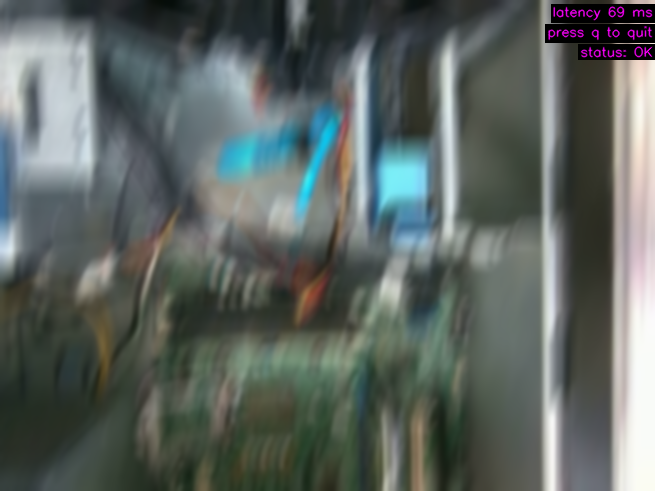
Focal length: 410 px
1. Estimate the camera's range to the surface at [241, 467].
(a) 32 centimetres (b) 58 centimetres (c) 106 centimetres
a
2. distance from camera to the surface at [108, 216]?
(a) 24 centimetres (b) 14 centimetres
a
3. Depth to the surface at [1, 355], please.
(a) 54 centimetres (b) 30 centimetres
b
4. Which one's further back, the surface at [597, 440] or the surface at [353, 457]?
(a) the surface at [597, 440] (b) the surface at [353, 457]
b
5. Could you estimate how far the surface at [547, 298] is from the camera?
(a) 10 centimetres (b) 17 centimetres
b
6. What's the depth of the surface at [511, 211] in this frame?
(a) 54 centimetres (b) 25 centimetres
b
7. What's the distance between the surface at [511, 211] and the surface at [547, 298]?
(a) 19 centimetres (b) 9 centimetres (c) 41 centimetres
b
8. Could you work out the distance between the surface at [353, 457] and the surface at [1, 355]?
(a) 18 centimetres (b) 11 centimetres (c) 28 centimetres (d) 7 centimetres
c
